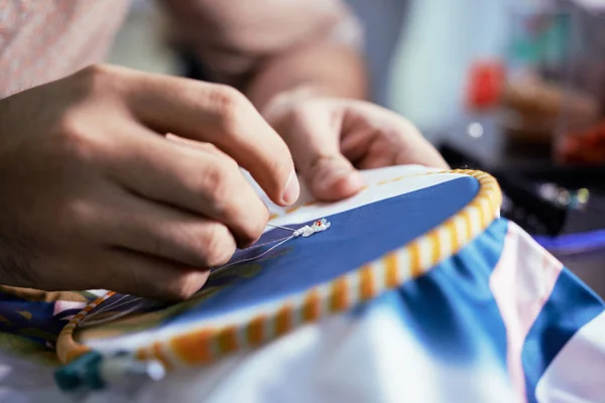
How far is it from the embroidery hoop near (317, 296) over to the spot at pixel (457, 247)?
Roughly 0.072 m
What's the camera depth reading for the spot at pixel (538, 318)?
Roughly 0.459 m
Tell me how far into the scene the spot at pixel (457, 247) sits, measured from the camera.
Roughly 0.431 m
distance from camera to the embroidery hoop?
Roughly 0.407 m
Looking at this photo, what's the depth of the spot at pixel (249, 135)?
Roughly 0.464 m
